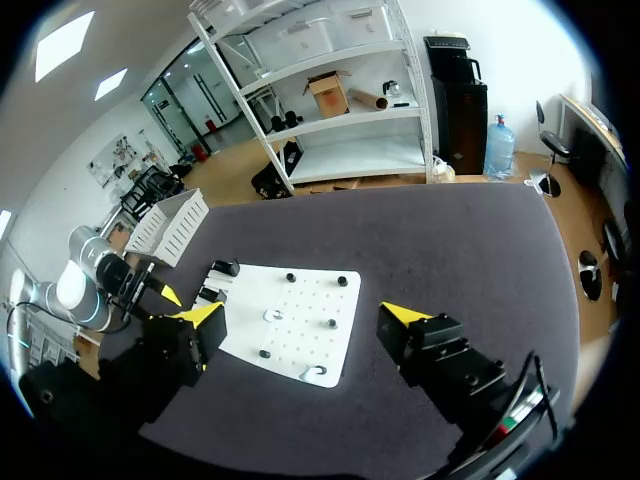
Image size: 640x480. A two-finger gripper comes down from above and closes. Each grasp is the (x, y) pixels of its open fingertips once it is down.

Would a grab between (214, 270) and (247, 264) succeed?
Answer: Yes

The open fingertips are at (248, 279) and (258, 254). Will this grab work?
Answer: No

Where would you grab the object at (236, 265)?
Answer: [[228, 283], [239, 259]]

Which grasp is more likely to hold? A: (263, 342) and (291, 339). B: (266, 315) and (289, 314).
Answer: B

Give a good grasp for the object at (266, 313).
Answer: [[276, 333], [278, 305]]

